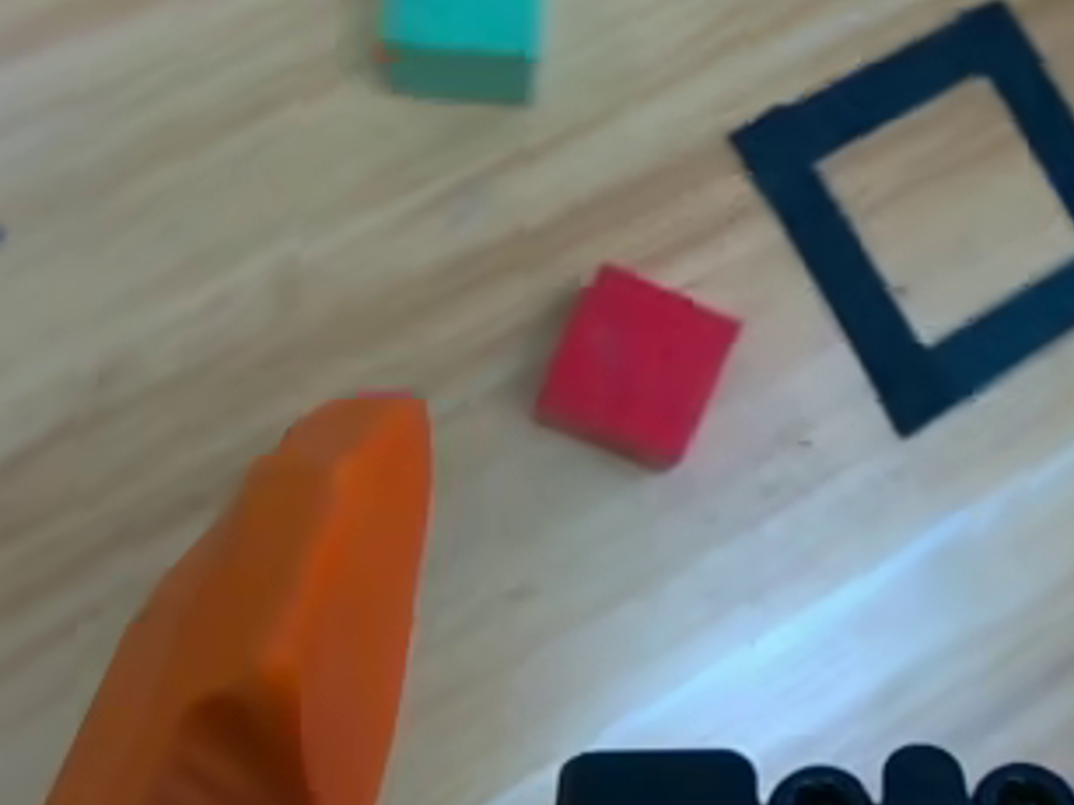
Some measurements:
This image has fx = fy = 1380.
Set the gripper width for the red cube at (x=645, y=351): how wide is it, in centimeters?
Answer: 4.0
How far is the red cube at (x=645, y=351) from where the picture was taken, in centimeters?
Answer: 34.9
